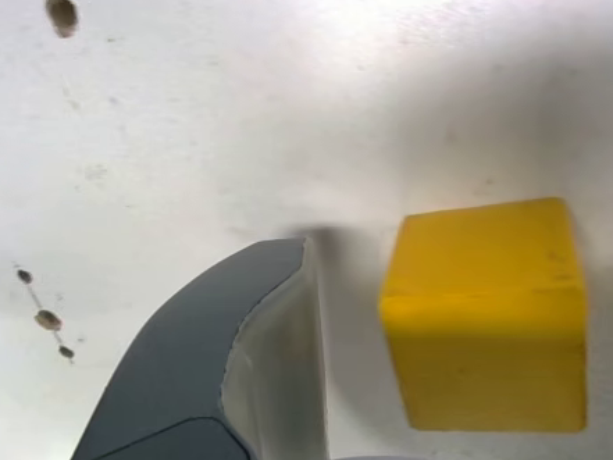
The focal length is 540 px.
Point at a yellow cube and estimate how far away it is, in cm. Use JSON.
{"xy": [484, 306], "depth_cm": 10.9}
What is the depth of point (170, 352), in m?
0.088
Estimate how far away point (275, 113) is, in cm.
14.0
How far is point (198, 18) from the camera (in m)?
0.132
